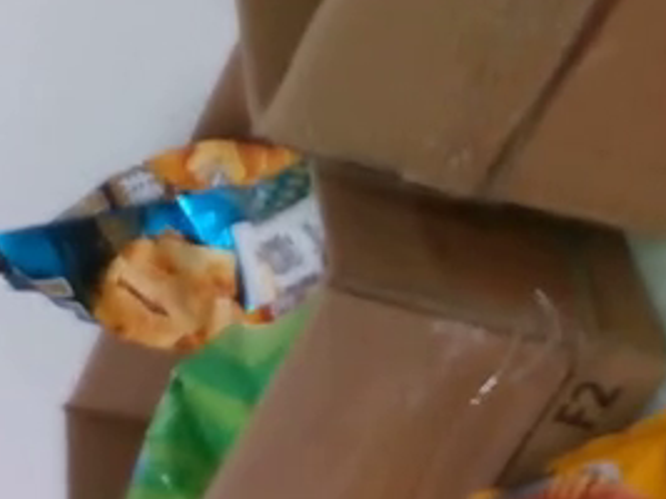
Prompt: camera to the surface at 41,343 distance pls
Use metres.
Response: 0.859 metres

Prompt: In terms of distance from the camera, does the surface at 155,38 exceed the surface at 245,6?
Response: Yes

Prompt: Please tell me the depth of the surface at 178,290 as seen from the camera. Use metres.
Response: 0.675 metres

